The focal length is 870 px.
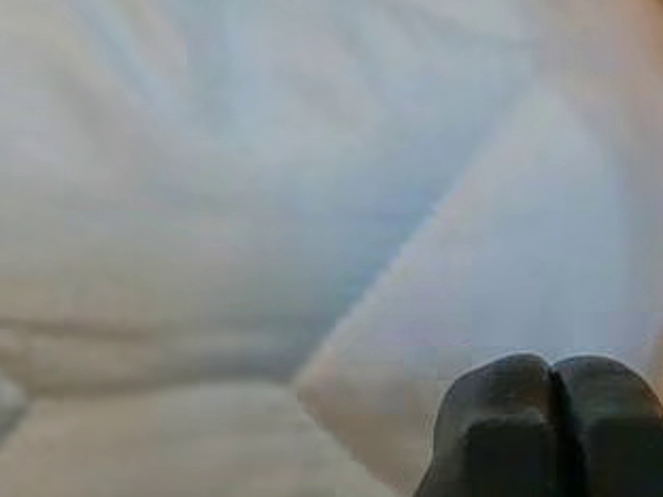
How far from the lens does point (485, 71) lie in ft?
0.603

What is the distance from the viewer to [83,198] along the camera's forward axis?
0.508ft

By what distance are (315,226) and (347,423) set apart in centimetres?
3.6

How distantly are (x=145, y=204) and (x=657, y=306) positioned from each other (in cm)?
9.3

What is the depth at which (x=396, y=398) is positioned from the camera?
14.5cm

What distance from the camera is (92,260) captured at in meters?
0.149

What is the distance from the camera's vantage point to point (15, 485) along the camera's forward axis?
137mm

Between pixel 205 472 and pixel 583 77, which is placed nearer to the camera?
pixel 205 472

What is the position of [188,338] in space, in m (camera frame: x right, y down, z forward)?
(-0.023, 0.015, 0.145)

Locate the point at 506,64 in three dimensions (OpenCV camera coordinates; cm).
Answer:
(3.8, -4.0, 18.6)

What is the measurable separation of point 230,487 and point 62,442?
0.026m

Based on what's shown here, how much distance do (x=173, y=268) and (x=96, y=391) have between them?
2.3cm

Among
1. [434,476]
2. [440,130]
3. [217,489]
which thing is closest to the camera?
[434,476]

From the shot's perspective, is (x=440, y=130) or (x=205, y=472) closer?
(x=205, y=472)

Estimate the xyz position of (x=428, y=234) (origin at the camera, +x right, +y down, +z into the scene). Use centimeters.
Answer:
(1.8, -0.2, 15.7)

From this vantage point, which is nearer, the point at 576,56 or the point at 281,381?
the point at 281,381

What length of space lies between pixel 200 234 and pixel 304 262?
1.8 cm

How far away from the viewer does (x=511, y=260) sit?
0.157 meters

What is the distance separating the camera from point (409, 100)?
0.175 meters

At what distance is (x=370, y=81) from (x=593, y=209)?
2.04 inches

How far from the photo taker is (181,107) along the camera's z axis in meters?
0.169

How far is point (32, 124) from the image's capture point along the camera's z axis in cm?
16.4

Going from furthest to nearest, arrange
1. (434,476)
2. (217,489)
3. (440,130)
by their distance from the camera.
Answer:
(440,130), (217,489), (434,476)
